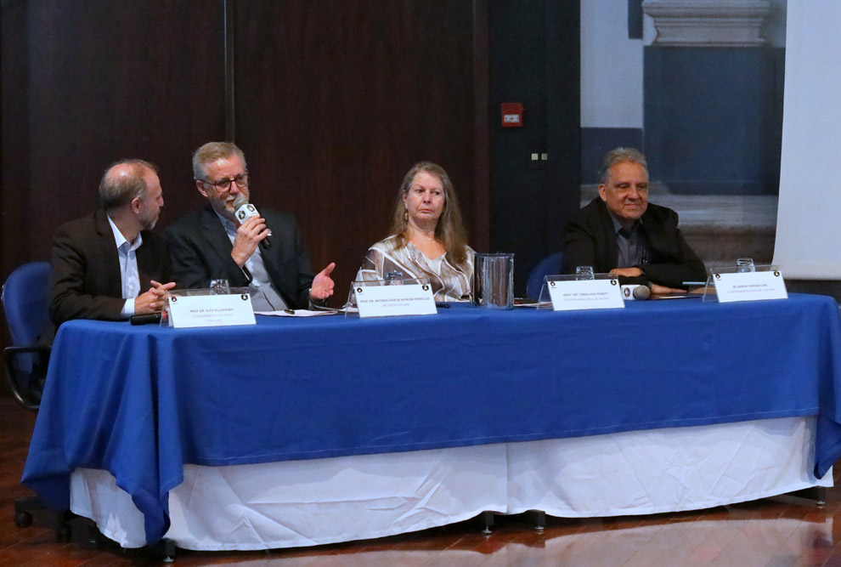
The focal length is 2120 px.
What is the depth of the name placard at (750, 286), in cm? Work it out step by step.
Opposite edges: (715, 289), (785, 284)
Physical span across the view ≈ 22.7 cm
Apparent span = sqrt((785 - 715)^2 + (289 - 284)^2) = 70 px
Depth = focal length * physical span / apparent span = 2120 * 22.7 / 70 = 687.5 cm
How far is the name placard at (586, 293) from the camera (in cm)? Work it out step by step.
Opposite edges: (549, 296), (621, 293)
Physical span across the view ≈ 21.6 cm
Apparent span = sqrt((621 - 549)^2 + (296 - 293)^2) = 72 px
Depth = focal length * physical span / apparent span = 2120 * 21.6 / 72 = 636.0 cm
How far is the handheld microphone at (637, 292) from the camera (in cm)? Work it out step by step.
Opposite edges: (622, 293), (650, 292)
Physical span across the view ≈ 9.4 cm
Apparent span = sqrt((650 - 622)^2 + (293 - 292)^2) = 28 px
Depth = focal length * physical span / apparent span = 2120 * 9.4 / 28 = 711.7 cm
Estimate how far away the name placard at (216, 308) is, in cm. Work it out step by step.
Opposite edges: (167, 312), (253, 310)
Physical span across the view ≈ 22.8 cm
Apparent span = sqrt((253 - 167)^2 + (312 - 310)^2) = 86 px
Depth = focal length * physical span / apparent span = 2120 * 22.8 / 86 = 562.0 cm
